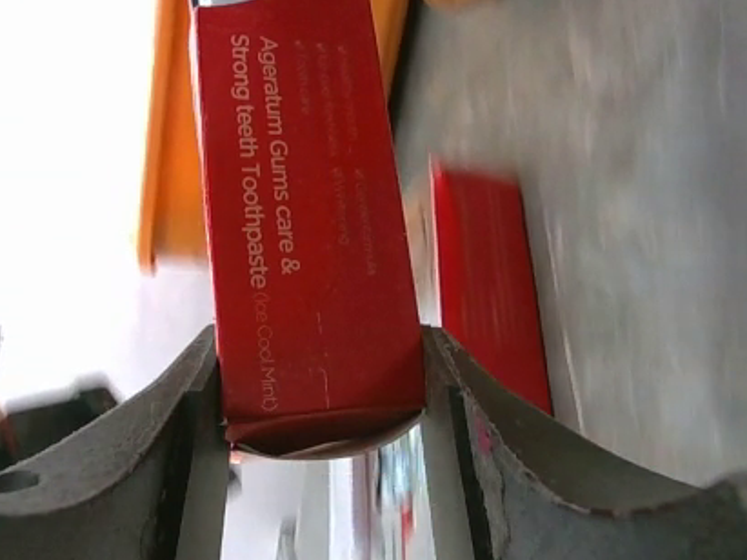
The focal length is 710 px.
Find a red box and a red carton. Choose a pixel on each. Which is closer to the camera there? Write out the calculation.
Red box: at (466, 220), depth ≈ 27.3 cm
Red carton: at (317, 322), depth ≈ 12.6 cm
Comparison: 12.6 < 27.3
Answer: red carton
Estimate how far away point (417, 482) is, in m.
0.256
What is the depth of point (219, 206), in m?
0.131
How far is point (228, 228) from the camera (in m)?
0.130
